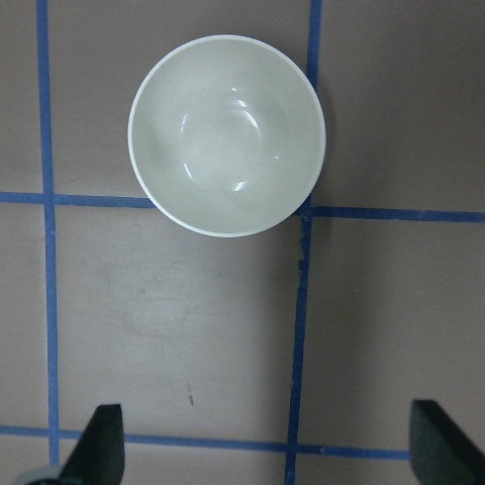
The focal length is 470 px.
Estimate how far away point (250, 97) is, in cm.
41.5
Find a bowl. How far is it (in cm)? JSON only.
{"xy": [227, 125], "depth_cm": 42.6}
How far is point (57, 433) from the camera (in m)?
0.50
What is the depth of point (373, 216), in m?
0.44
